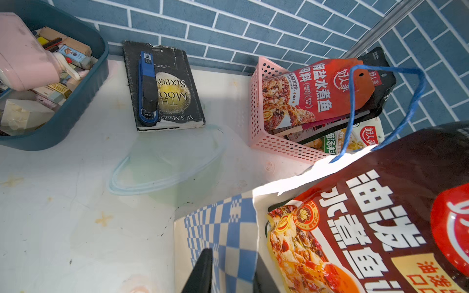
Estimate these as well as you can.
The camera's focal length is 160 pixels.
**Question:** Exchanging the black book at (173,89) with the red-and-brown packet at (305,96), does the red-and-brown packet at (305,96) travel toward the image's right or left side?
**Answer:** left

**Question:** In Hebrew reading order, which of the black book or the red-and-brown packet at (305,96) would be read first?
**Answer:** the red-and-brown packet

